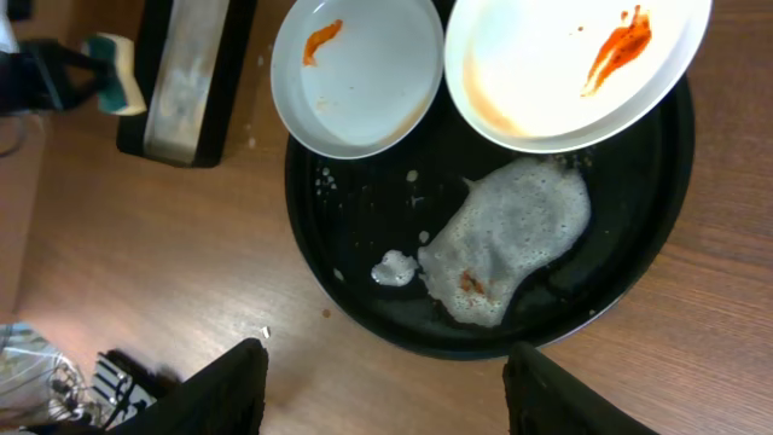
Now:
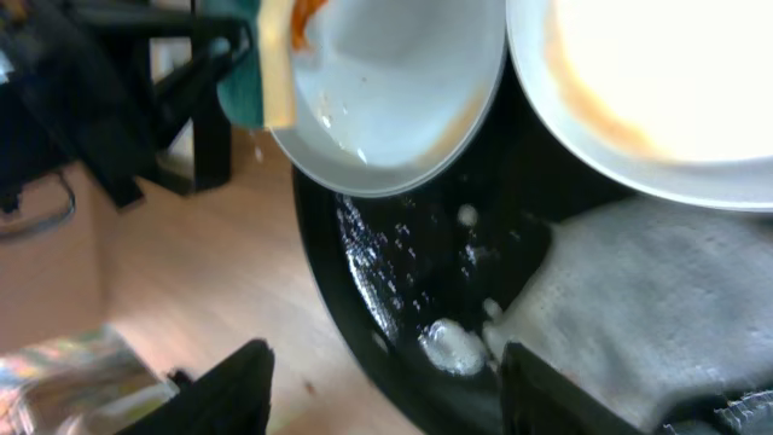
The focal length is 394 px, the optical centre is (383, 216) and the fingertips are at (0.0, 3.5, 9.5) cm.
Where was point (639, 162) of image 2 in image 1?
[512, 138]
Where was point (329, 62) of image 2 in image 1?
[327, 74]
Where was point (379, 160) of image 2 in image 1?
[355, 140]
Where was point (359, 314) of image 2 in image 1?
[326, 255]
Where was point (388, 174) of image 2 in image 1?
[359, 149]
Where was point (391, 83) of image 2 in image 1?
[369, 92]
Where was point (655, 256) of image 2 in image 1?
[519, 194]
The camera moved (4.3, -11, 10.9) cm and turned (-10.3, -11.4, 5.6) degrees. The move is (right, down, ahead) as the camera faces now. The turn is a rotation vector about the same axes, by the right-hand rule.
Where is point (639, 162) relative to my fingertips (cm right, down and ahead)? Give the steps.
Match in image 1: (512, 138)
Lens distortion: small
Corrected for the turn = (512, 138) rotated by (10.3, 11.4, -5.6) degrees = (604, 31)
Disparity in y = 31 - 162 = -131 px
Pixels from centre = 31 - 216 = -185 px
Depth = (focal length * move down - pixels from centre * move ahead) / disparity = (394 * (-11) - (-185) * 10.9) / (-131) = (-4334 - (-2016.5)) / (-131) = -2317.5 / (-131) = 17.7 cm
Right of the camera ~ 11.7 cm
Down from the camera ~ -2.4 cm
Offset = (right, down, depth) - fingertips = (11.7, -2.4, 17.7) - (0.0, 3.5, 9.5) = (11.7, -5.9, 8.2) cm
Between the fingers? no
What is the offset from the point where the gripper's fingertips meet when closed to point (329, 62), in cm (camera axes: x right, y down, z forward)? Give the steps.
Match in image 1: (327, 74)
Lens distortion: small
Corrected for the turn = (327, 74) rotated by (10.3, 11.4, -5.6) degrees = (386, -7)
Disparity in y = -7 - 62 = -69 px
Pixels from centre = -7 - 216 = -223 px
Depth = (focal length * move down - pixels from centre * move ahead) / disparity = (394 * (-11) - (-223) * 10.9) / (-69) = (-4334 - (-2430.7)) / (-69) = -1903.3 / (-69) = 27.6 cm
Right of the camera = (x - centre x) * depth / focal length = (329 - 383) * 27.6 / 394 = -3.8 cm
Down from the camera = (y - centre y) * depth / focal length = (62 - 216) * 27.6 / 394 = -10.8 cm
Offset = (right, down, depth) - fingertips = (-3.8, -10.8, 27.6) - (0.0, 3.5, 9.5) = (-3.8, -14.3, 18.1) cm
Between the fingers? no
